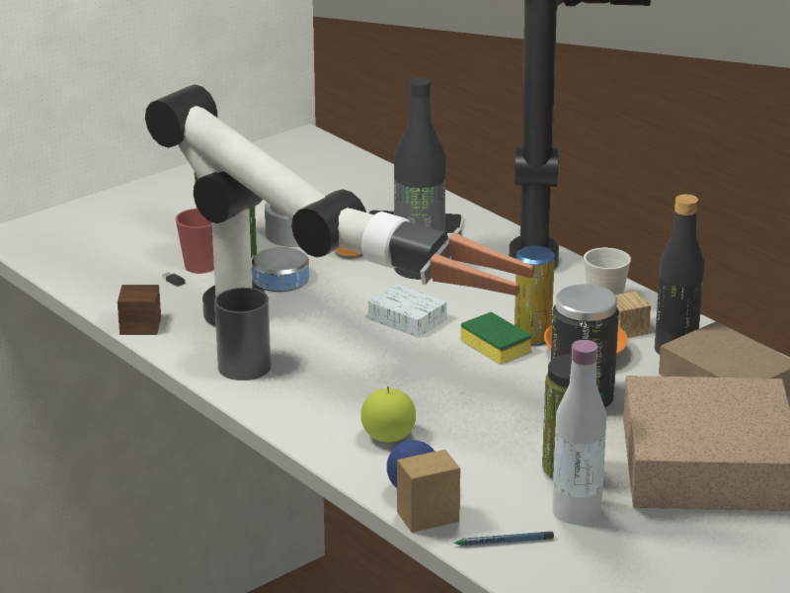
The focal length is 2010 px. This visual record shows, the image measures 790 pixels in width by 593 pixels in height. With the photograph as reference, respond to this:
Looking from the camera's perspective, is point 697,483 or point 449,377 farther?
point 449,377

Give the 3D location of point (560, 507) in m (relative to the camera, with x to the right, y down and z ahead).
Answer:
(0.200, 0.255, 2.431)

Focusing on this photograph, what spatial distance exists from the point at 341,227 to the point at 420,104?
347 mm

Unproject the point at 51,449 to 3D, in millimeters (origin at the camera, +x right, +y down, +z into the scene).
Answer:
(-581, 258, 3402)

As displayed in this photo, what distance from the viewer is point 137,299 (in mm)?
2828

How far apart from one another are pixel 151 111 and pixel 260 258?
0.31 meters

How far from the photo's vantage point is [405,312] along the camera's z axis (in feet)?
9.33

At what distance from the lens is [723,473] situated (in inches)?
95.80

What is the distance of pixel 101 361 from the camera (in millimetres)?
3403

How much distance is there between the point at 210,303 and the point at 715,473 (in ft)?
2.63

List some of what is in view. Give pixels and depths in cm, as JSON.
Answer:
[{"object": "block", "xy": [633, 314], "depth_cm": 282.2}, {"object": "cup", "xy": [607, 269], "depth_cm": 285.9}]

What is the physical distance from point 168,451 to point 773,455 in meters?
1.43

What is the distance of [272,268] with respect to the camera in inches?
116.25

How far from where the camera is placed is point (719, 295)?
16.127 ft

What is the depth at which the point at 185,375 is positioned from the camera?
2749 millimetres

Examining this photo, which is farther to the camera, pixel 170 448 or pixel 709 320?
pixel 170 448

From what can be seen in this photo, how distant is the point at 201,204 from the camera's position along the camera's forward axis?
2.79 m

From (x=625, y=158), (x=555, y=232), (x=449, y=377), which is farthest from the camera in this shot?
(x=625, y=158)
